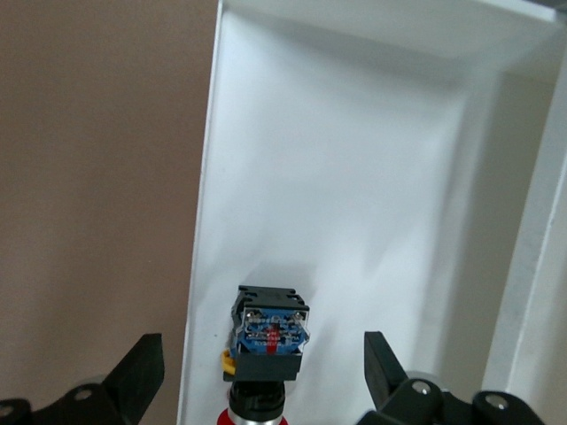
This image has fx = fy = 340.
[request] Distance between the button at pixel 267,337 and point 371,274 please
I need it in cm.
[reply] Around 7.7 cm, point to point.
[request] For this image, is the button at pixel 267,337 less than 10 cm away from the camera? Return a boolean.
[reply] false
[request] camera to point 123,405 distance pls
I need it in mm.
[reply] Depth: 114 mm.
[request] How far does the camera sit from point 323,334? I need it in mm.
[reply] I'd say 218 mm.
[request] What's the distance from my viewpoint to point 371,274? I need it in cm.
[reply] It's roughly 21.5 cm from the lens.
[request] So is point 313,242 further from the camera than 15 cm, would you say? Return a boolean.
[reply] true
